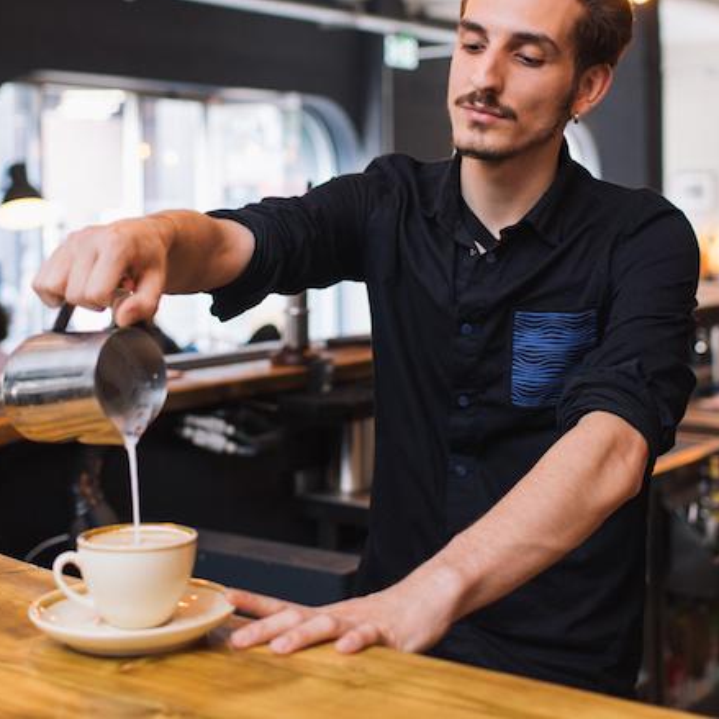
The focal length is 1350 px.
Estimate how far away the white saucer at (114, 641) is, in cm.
118.5
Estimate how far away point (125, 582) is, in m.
1.159
